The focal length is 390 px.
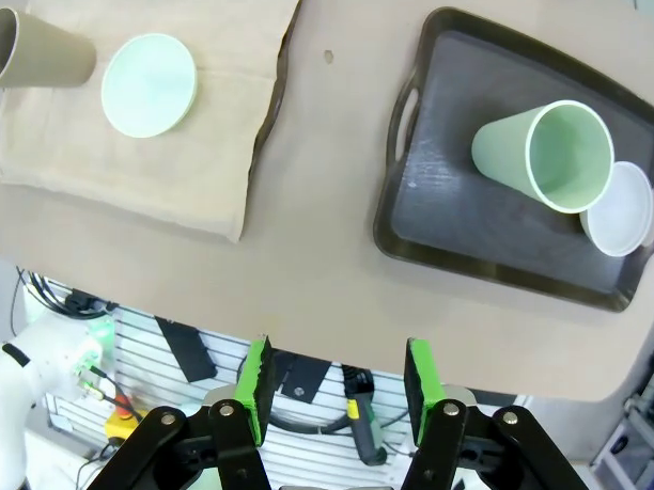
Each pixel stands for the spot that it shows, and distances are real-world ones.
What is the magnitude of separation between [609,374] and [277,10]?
69.6 centimetres

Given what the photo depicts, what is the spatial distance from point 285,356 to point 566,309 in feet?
1.46

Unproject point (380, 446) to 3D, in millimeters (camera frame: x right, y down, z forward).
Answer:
(100, 375, 654)

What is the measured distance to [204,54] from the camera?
1.275 feet

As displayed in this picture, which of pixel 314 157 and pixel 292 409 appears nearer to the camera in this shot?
pixel 314 157

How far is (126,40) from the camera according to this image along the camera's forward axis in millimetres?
385

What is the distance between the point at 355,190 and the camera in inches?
16.93

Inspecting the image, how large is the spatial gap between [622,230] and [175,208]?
0.56 m

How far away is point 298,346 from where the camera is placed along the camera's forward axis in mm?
482

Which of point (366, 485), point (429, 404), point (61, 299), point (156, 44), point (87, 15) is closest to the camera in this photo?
point (429, 404)

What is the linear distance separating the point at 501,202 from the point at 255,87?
30.7 centimetres

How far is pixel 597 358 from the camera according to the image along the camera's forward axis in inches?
18.82

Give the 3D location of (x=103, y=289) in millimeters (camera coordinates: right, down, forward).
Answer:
(-309, 60, 474)

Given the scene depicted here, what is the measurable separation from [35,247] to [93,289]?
0.12 m

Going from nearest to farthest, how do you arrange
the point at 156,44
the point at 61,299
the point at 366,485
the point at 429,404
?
1. the point at 429,404
2. the point at 156,44
3. the point at 61,299
4. the point at 366,485

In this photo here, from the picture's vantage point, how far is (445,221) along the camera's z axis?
1.415ft

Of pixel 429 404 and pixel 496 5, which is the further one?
pixel 496 5

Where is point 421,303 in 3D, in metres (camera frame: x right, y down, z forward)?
(0.115, 0.071, 0.462)

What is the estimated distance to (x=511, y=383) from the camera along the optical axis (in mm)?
489

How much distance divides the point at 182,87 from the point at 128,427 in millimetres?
630

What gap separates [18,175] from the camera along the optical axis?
1.408 ft

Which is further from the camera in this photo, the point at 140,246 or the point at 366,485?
the point at 366,485

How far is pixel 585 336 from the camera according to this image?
469mm
